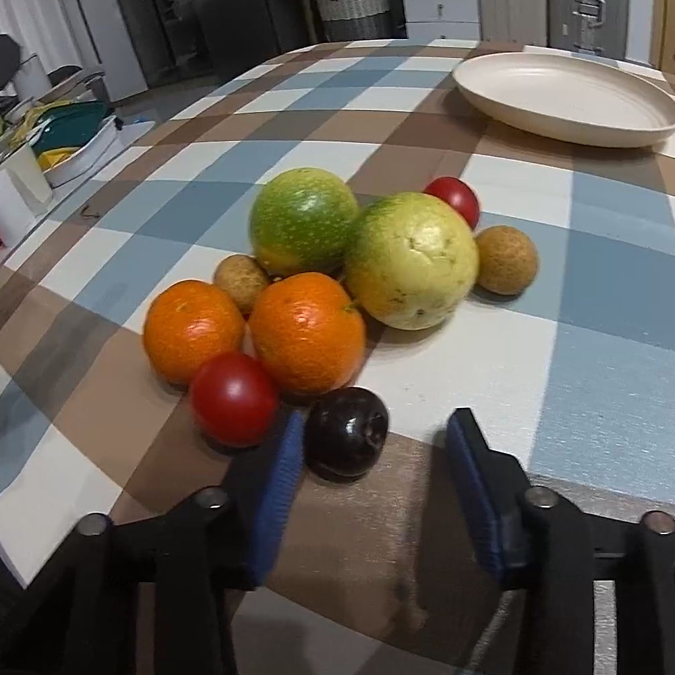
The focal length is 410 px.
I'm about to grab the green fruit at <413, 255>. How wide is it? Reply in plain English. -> The estimated width of the green fruit at <413, 255> is 4.3 cm.
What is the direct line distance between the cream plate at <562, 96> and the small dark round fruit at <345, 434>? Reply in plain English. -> Going straight from the cream plate at <562, 96> to the small dark round fruit at <345, 434> covers 33.9 cm.
